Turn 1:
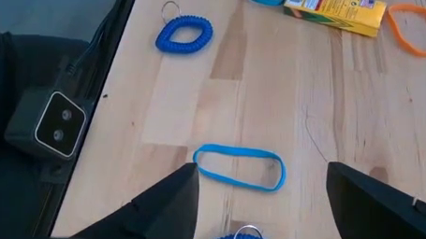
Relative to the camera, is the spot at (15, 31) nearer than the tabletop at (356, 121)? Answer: No.
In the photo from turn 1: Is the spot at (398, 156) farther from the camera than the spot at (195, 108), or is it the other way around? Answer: The spot at (195, 108).
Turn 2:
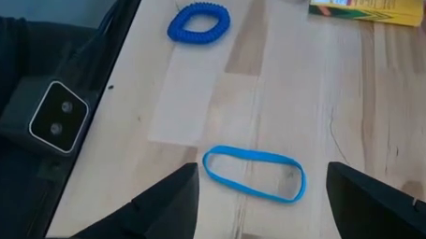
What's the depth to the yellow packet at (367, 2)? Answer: About 255 millimeters.
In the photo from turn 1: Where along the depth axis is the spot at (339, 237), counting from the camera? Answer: About 213 millimeters.
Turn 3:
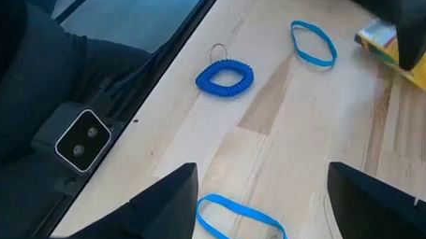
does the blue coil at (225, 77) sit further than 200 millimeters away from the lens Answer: Yes.
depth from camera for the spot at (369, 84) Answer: About 284 millimeters.
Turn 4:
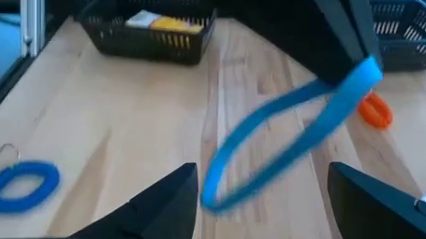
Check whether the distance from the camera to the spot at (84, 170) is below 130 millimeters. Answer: No.
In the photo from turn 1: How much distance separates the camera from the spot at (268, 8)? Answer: About 321 millimeters.
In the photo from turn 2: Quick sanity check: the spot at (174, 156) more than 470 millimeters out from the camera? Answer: No.
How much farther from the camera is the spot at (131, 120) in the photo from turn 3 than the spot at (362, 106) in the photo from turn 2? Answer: 80 millimeters.
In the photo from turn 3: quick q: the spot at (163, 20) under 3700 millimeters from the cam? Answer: Yes.
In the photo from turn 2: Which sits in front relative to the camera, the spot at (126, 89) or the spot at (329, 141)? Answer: The spot at (329, 141).
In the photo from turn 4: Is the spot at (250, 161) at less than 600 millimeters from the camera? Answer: Yes.
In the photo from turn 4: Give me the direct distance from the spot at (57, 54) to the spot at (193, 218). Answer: About 376 millimeters.
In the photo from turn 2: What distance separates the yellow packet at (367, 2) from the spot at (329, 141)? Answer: About 134 millimeters.
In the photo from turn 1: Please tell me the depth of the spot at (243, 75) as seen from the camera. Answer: About 288 millimeters.
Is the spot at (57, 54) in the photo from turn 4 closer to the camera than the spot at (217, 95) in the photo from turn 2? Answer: No.
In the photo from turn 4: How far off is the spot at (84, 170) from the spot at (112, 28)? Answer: About 169 millimeters.
